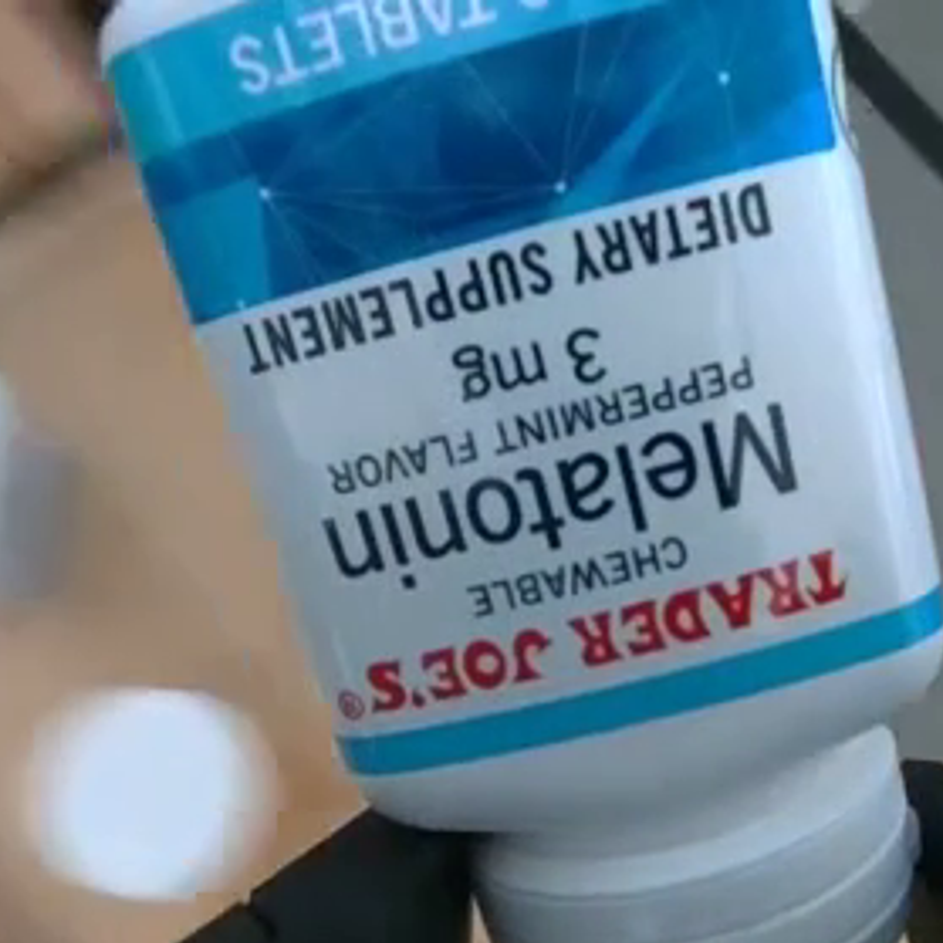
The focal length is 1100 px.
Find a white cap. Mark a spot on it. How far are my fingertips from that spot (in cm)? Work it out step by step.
Where the fingertips would meet: pixel (699, 803), depth: about 10.9 cm
White cap: pixel (153, 772), depth: about 23.8 cm
Ahead = object depth - fingertip depth = 23.8 - 10.9 = 12.9 cm
Right of the fingertips: about -10.6 cm
Down from the fingertips: about 1.5 cm
Total distance = sqrt(ahead^2 + right^2 + down^2) = sqrt(12.9^2 + (-10.6)^2 + 1.5^2) = 16.8 cm
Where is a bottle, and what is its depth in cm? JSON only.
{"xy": [508, 201], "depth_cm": 7.1}
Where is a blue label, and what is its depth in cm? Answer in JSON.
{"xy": [366, 133], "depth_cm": 6.9}
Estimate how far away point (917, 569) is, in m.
0.082
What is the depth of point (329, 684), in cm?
8.2
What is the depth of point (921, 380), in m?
1.513
